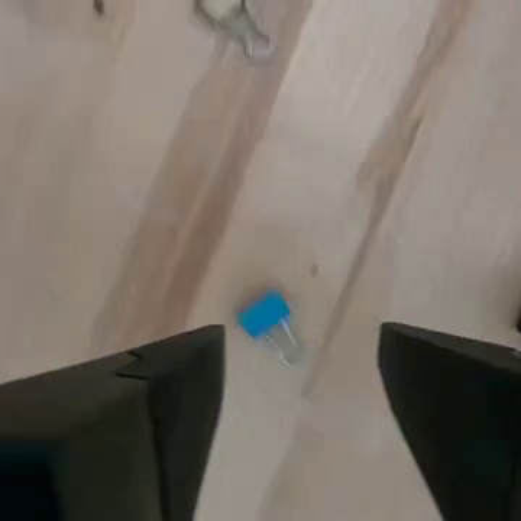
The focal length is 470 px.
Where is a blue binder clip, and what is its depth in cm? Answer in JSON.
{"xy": [265, 313], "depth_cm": 15.0}
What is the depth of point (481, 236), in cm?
16.1
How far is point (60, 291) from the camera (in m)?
0.140
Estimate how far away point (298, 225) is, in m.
0.150
